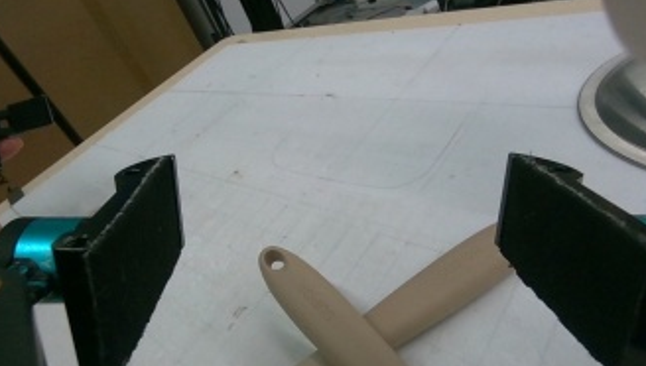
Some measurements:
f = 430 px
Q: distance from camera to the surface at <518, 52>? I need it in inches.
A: approx. 13.6 inches
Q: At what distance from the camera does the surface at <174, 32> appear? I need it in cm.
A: approx. 196.5 centimeters
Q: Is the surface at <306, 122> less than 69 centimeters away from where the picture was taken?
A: yes
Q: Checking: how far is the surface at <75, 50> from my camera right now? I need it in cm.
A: approx. 169.6 centimeters
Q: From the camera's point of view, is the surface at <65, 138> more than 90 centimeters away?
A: yes
